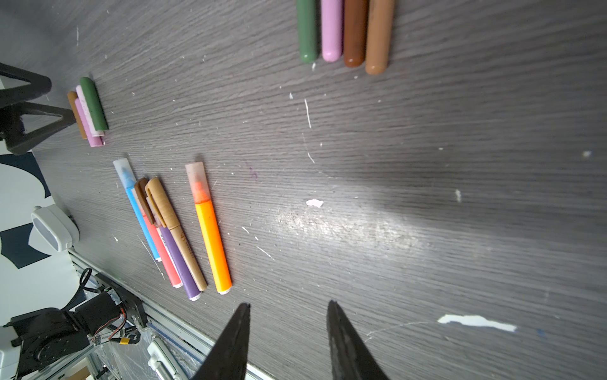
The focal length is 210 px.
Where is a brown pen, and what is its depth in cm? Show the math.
Location: (384, 32)
Edge pixels: (367, 35), (390, 38)
Span in the image = √((390 - 367)² + (38 - 35)²) = 23 px
Physical span ≈ 1.0 cm
Depth = focal length × physical span / span in the image = 210 × 1.0 / 23 = 9.1 cm
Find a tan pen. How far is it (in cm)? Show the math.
Location: (154, 190)
Edge pixels: (149, 181), (202, 290)
Span in the image = √((202 - 149)² + (290 - 181)²) = 121 px
Physical span ≈ 13.5 cm
Depth = focal length × physical span / span in the image = 210 × 13.5 / 121 = 23.4 cm
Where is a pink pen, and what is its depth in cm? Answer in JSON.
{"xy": [95, 141], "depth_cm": 28.9}
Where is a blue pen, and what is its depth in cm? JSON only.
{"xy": [121, 164], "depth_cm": 26.7}
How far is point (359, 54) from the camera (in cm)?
10.6
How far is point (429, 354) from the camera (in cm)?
14.1
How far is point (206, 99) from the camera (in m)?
0.177
